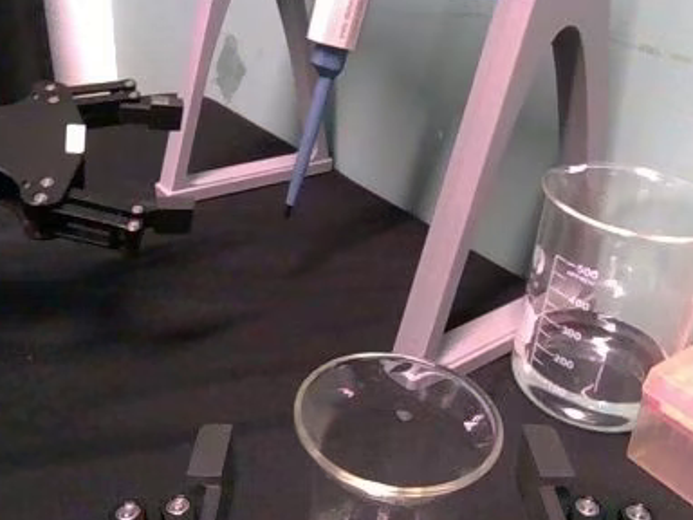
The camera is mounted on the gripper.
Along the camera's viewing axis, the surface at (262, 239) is 52.9 cm out.
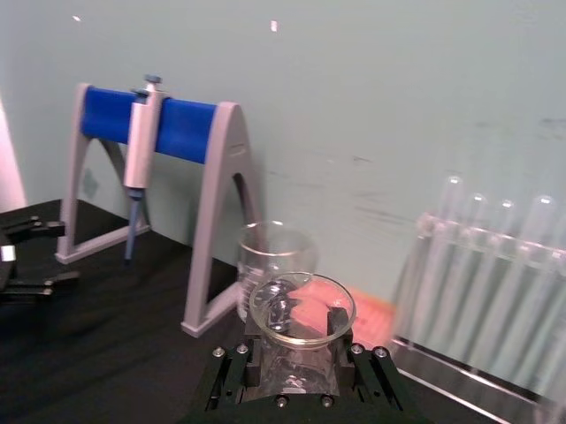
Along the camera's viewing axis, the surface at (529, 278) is 34.4 cm out.
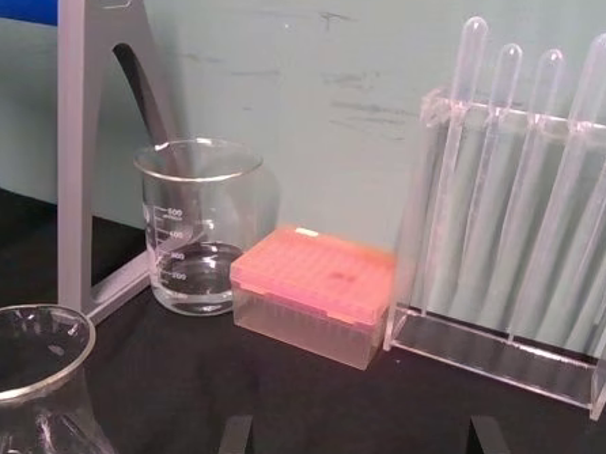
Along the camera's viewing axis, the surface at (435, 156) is 38.1 cm out.
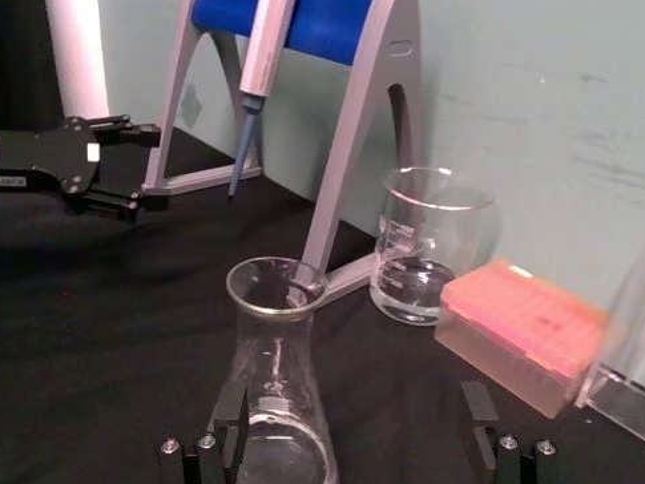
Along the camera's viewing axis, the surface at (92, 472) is 30.4 cm out.
